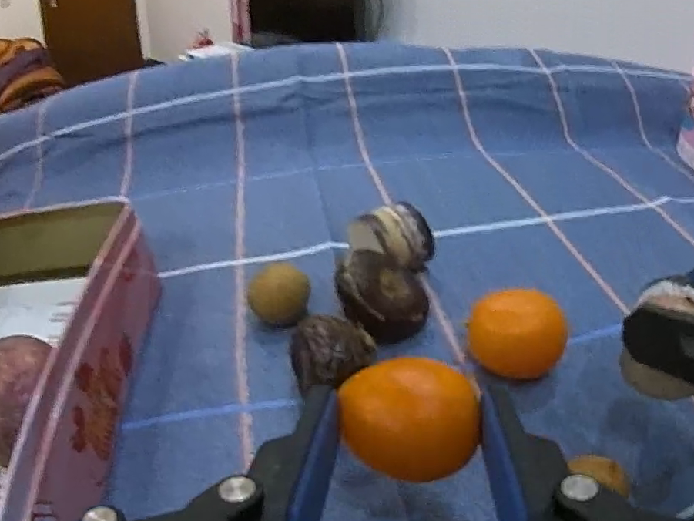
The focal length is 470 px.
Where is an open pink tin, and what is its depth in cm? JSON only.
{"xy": [107, 341], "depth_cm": 15.3}
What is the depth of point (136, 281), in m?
0.18
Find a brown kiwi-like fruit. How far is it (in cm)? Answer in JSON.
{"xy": [278, 294], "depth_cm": 19.2}
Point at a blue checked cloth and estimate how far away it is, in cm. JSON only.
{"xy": [577, 156], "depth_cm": 35.7}
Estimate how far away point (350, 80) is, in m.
0.35
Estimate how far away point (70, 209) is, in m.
0.19
